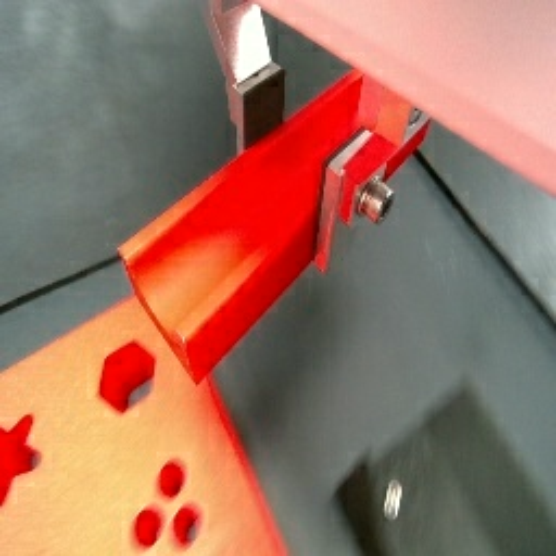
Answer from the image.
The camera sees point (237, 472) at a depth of 19.0cm.
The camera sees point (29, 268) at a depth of 28.0cm.
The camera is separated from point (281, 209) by 12.6cm.
